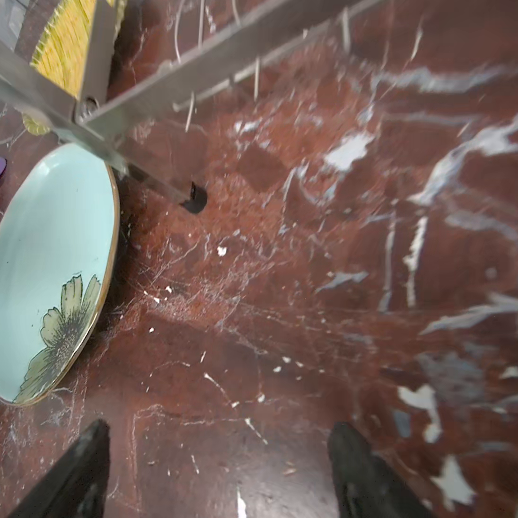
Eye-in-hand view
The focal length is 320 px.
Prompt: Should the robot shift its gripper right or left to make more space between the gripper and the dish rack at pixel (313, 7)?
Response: left

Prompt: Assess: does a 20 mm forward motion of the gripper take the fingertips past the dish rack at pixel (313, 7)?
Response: nope

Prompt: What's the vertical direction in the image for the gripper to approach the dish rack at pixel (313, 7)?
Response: up

